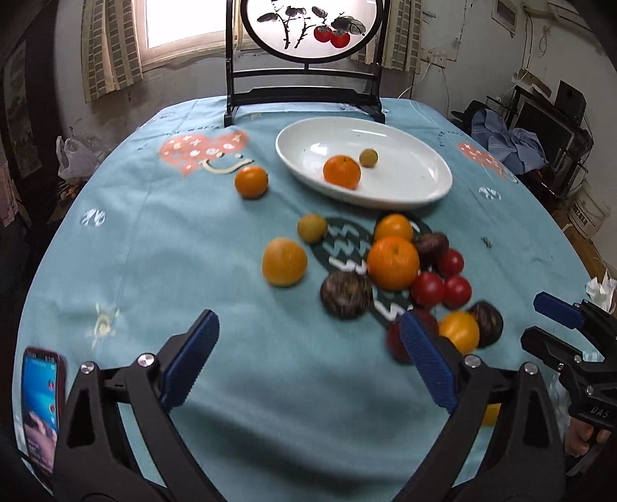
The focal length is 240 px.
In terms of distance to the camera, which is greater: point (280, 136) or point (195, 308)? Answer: point (280, 136)
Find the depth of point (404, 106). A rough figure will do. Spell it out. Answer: sixty centimetres
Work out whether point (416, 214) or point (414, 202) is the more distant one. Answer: point (416, 214)
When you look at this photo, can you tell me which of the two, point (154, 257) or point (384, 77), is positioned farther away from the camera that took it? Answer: point (384, 77)
